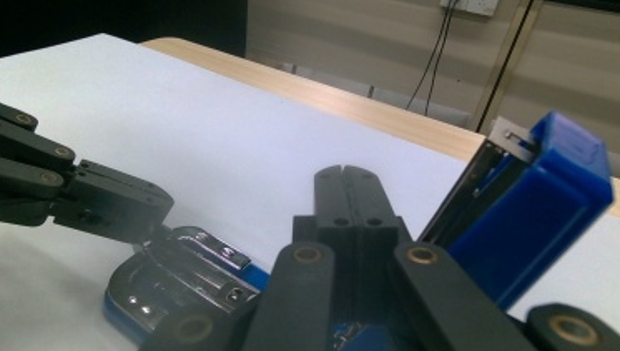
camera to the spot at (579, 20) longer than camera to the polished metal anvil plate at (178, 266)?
Yes.

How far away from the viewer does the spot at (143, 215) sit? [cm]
Around 15.1 cm.

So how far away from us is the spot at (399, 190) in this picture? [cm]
Around 25.4 cm.

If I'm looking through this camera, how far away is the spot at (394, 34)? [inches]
Around 50.8 in.

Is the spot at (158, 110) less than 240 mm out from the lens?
No.

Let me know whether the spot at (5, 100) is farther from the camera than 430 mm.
No.

